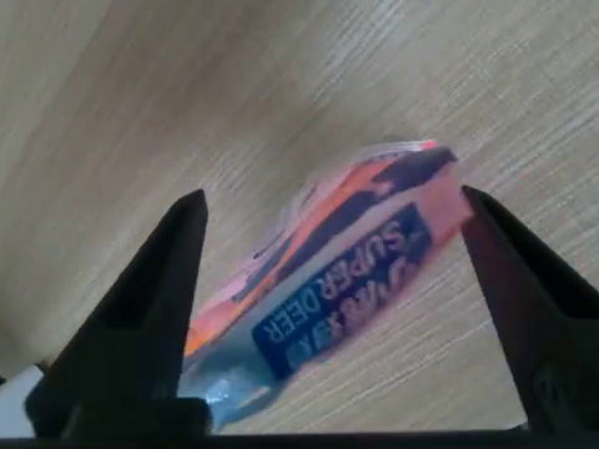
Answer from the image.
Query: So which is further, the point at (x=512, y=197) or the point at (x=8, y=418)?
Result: the point at (x=8, y=418)
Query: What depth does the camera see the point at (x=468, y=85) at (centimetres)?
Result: ~21 centimetres
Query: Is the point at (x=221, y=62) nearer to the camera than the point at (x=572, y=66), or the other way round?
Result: the point at (x=572, y=66)
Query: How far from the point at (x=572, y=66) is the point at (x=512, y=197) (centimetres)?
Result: ~7 centimetres
